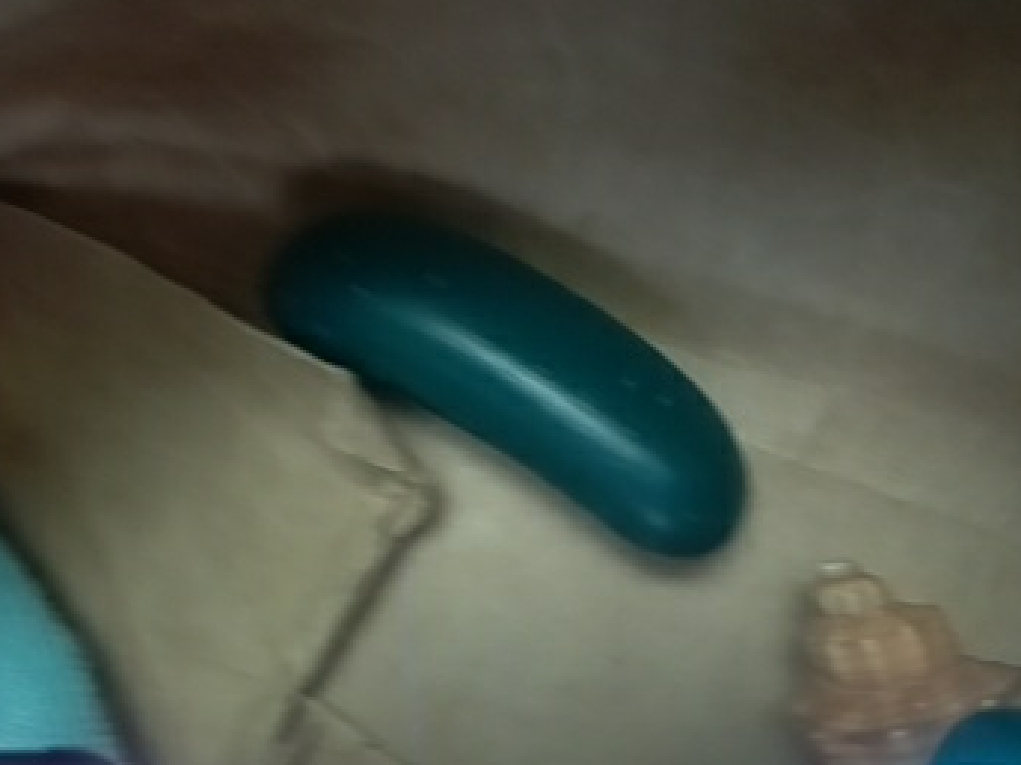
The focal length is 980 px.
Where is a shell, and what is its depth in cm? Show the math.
Position in the image: (885, 668)
Opposite edges: (799, 727), (948, 620)
Span in pixels = sqrt((948 - 799)^2 + (727 - 620)^2) = 183 px
Actual span: about 2.2 cm
Distance from the camera = focal length * actual span / span in pixels = 980 * 2.2 / 183 = 11.8 cm
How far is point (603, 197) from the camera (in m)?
0.133
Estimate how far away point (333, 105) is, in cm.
13.4
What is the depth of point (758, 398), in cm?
13.8
